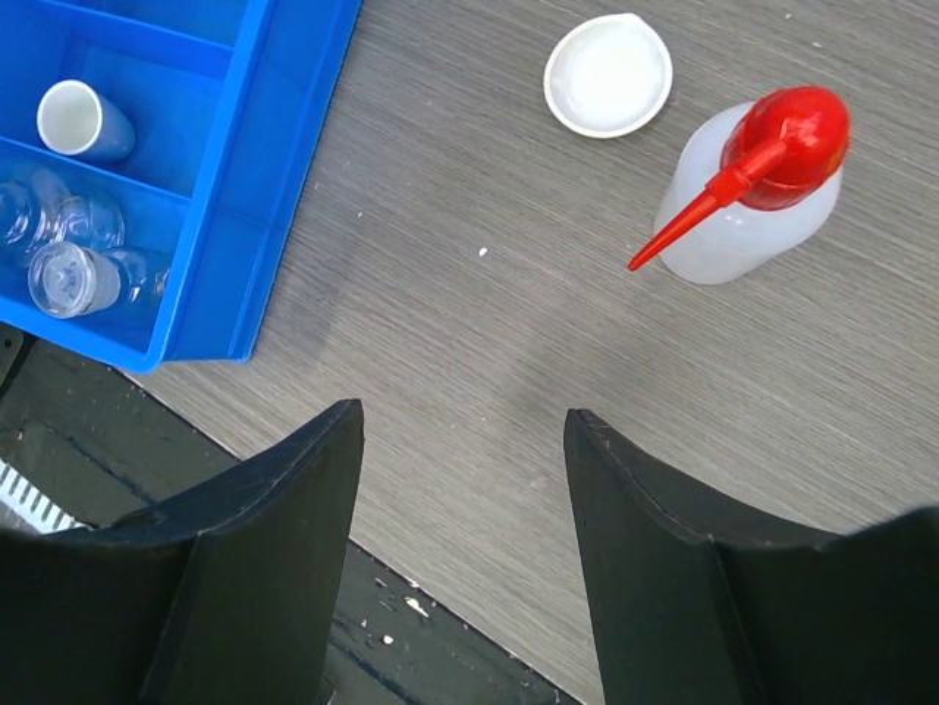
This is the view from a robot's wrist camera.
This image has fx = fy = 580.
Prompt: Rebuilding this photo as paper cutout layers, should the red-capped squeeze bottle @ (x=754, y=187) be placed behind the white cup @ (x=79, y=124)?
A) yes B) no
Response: B

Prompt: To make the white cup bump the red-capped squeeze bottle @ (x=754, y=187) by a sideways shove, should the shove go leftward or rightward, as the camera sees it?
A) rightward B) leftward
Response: A

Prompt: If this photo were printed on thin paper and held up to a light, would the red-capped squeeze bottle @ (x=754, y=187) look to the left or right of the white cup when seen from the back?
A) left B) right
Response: A

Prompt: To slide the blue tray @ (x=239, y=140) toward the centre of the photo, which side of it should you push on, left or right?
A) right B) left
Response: B

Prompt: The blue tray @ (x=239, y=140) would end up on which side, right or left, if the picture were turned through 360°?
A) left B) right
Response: A

